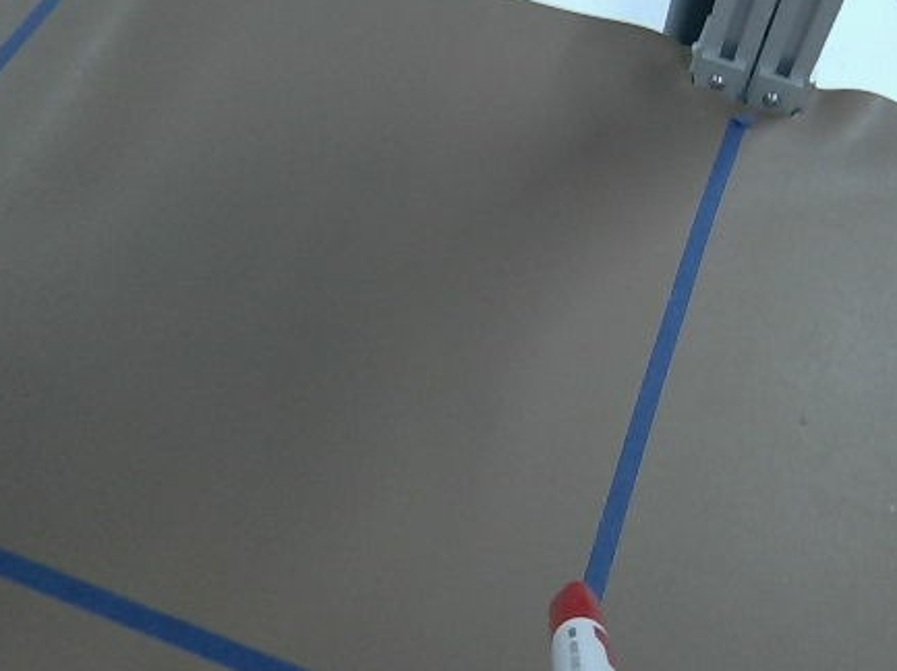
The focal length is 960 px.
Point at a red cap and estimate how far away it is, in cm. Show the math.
Position in the image: (576, 601)
Endpoints: (549, 610), (598, 600)
Apparent span = sqrt((598 - 549)^2 + (610 - 600)^2) = 50 px
Real span ≈ 1.1 cm
Depth = focal length * real span / apparent span = 960 * 1.1 / 50 = 21.1 cm
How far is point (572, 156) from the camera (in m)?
0.53
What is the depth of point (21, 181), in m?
0.50
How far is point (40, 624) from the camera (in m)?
0.39
